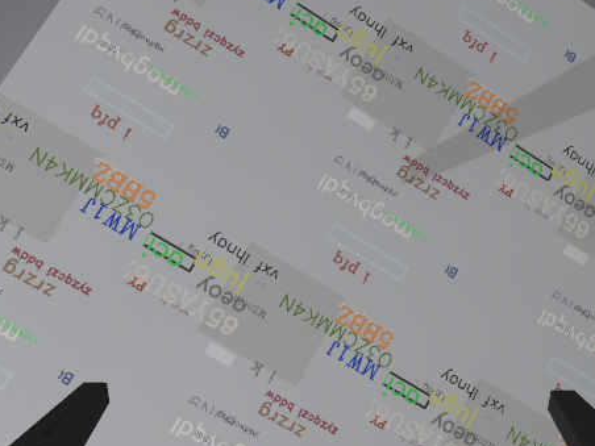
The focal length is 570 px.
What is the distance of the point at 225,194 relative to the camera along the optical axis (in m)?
0.174

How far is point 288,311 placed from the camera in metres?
0.175

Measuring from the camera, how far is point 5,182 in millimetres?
169

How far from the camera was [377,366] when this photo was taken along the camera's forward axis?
6.95 inches

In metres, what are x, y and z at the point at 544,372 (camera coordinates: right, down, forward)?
(0.080, 0.049, 0.181)

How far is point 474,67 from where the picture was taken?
18.3 cm

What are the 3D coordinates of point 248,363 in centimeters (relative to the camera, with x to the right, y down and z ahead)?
(-1.5, 4.2, 17.3)

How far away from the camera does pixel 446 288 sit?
18.0 centimetres

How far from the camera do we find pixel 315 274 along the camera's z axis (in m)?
0.176

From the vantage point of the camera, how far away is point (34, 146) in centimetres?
17.0

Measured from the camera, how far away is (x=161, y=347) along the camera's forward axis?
0.171m

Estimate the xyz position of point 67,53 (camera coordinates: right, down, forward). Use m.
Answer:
(-0.068, -0.050, 0.171)
